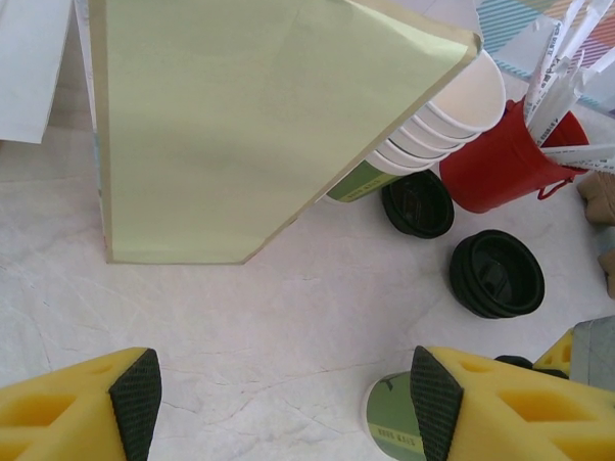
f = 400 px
<question>Distance the end effector must still advance to come level with the paper bag near (269, 103), in centimetres? Digits only.</question>
<answer>7</answer>
<question>Where does the paper bag near (269, 103) lie vertically with respect to the gripper's line of approach, according to the wrist camera, in centimetres?</question>
<answer>5 up</answer>
